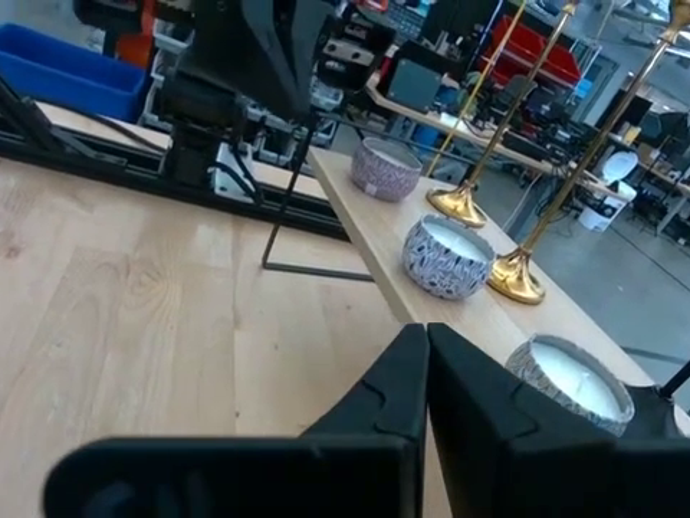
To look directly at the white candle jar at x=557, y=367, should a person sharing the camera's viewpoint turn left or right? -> right
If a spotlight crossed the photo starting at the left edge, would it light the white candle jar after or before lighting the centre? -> after
